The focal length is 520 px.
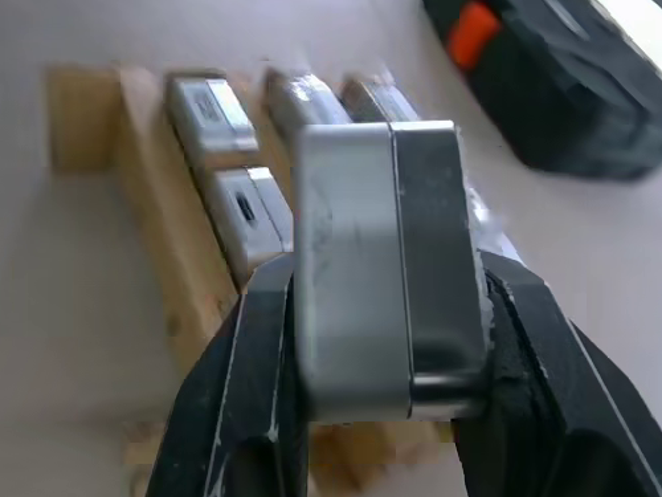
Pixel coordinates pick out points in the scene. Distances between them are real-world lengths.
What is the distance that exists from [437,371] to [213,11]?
336 mm

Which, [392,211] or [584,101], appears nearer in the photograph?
[392,211]

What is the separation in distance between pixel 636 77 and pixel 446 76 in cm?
12.9

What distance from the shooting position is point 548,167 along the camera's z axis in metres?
0.332

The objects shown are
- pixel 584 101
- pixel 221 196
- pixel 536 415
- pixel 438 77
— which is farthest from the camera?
pixel 438 77

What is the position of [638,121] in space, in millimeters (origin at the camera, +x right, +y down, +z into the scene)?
(187, -77, 314)

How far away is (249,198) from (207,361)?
0.400ft

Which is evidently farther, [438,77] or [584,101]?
[438,77]

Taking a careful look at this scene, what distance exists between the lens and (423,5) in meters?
0.421

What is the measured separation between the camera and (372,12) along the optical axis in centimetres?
42.6

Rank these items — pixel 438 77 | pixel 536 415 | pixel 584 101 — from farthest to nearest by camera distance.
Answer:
pixel 438 77 → pixel 584 101 → pixel 536 415

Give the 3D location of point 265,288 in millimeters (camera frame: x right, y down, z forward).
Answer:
(-10, 6, 77)

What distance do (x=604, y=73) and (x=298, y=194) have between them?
0.336 metres

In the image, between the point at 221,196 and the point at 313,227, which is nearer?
the point at 313,227

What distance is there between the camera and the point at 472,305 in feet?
0.218

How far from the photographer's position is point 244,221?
0.177 m

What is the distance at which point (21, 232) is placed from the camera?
0.197 metres

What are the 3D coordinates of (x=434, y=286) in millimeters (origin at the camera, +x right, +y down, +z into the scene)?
(13, 5, 67)

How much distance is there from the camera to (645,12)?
785mm

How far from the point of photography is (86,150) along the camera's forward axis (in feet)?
0.682

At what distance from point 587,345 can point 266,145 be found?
0.166 m

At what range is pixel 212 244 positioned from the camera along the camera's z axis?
17.7cm

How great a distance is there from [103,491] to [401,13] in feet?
1.363
